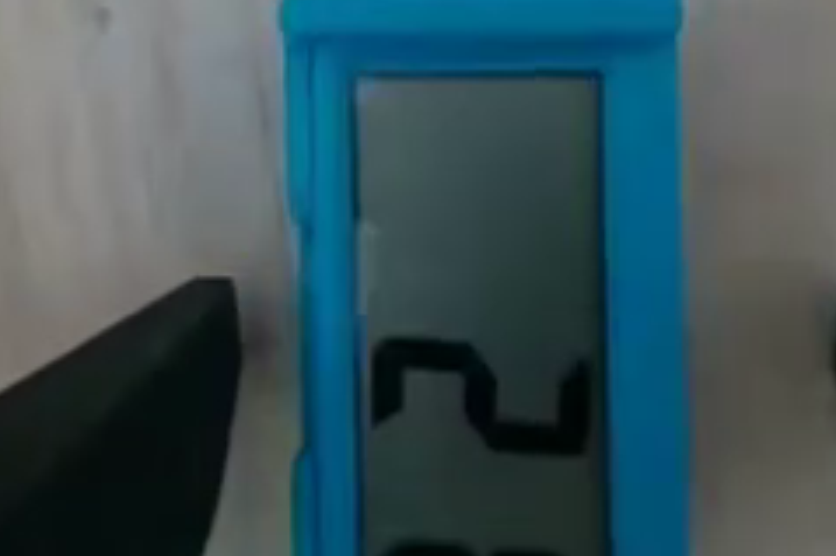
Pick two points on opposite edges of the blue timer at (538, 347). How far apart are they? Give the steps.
Physical size ≈ 3.1 cm
Edge pixels: (304, 349), (681, 347)
Size in the image = √((681 - 304)² + (349 - 347)²) = 377 px
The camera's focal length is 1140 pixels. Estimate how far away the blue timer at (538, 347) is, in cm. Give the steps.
Depth = focal length · physical size / size in the image = 1140 · 3.1 / 377 = 9.4 cm
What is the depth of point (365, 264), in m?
0.093
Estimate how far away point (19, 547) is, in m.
0.063
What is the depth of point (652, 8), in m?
0.088
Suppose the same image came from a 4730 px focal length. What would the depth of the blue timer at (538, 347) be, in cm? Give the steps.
Depth = focal length · physical size / size in the image = 4730 · 3.1 / 377 = 38.9 cm
